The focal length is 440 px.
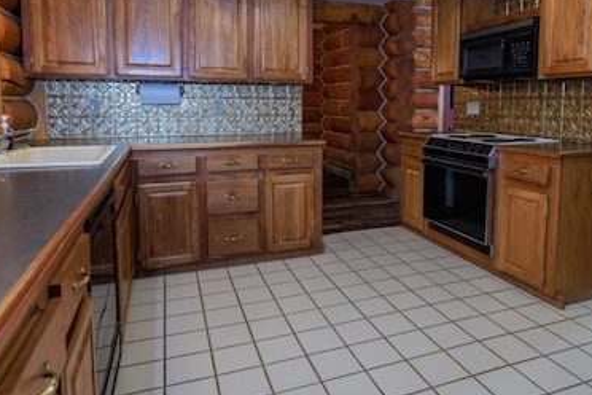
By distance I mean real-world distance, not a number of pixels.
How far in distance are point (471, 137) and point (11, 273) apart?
3.06m

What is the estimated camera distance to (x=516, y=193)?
263 centimetres

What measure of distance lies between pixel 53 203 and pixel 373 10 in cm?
490

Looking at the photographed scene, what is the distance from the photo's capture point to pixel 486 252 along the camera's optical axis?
2.92 meters

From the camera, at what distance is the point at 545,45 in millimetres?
2657

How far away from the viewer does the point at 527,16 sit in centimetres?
277

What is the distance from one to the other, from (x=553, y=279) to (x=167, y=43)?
287cm

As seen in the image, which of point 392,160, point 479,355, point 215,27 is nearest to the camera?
point 479,355

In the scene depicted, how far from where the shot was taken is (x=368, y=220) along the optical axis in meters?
4.29

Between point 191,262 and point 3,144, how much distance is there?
1315 millimetres

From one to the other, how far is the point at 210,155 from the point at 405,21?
3114mm

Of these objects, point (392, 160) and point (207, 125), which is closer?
point (207, 125)

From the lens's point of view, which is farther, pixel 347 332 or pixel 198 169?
pixel 198 169

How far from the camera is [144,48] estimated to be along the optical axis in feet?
10.0

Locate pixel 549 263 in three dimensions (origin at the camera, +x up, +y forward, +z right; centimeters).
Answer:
(-37, 245, 145)

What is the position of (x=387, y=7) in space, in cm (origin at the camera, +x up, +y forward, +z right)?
(230, 506, 111)

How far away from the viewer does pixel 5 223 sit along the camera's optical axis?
40.9 inches

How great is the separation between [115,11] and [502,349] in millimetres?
3046

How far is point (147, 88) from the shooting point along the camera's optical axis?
333 centimetres

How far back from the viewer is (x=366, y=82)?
533cm

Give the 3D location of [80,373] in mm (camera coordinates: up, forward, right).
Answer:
(-400, 1129, -493)

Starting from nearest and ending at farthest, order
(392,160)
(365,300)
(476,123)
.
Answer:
1. (365,300)
2. (476,123)
3. (392,160)

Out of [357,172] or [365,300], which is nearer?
[365,300]
